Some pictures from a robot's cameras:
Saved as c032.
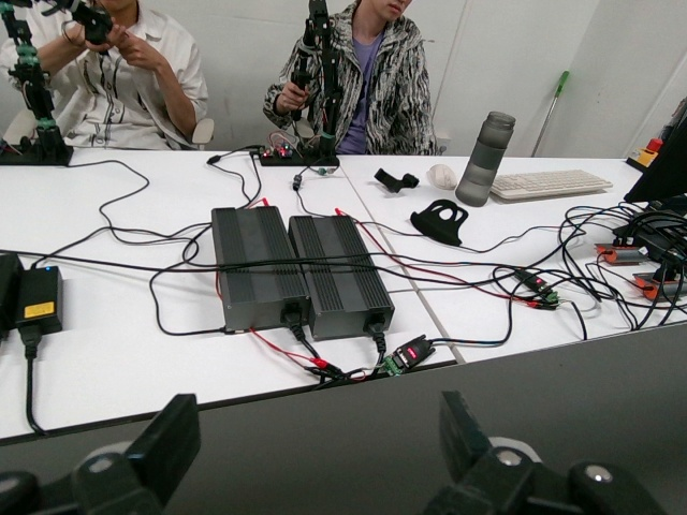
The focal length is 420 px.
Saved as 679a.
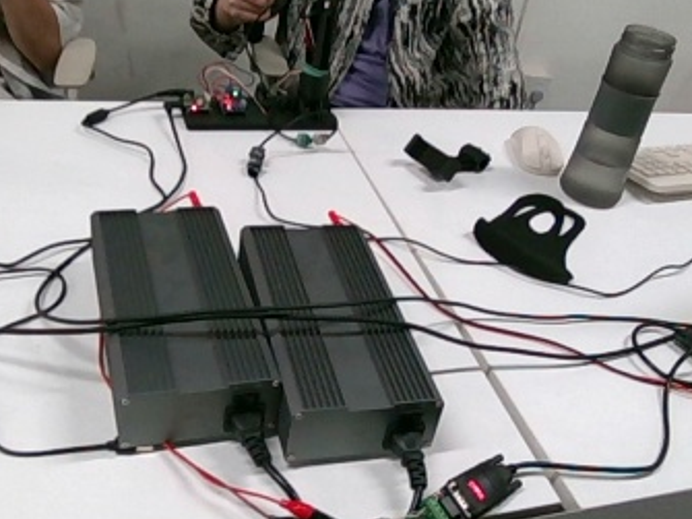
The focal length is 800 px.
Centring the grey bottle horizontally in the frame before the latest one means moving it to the left.
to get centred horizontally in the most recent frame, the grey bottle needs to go left.
